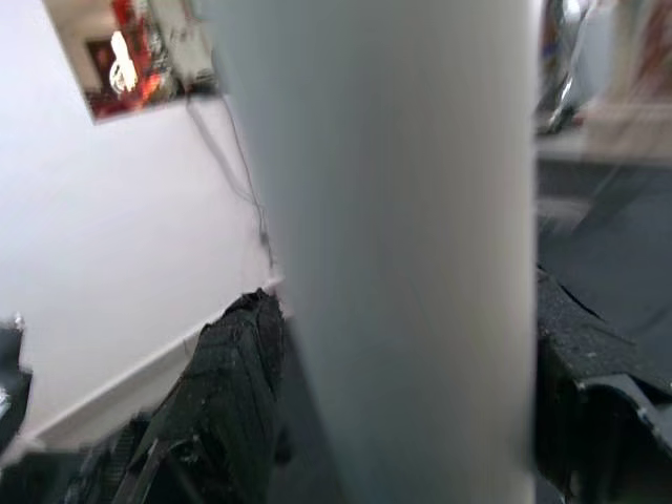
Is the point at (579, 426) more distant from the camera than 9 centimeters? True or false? False.
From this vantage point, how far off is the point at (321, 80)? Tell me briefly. Roughly 4.5 centimeters.
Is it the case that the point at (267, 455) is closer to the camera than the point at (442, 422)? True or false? False.
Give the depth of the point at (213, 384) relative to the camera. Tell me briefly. Roughly 6.7 centimeters from the viewpoint.
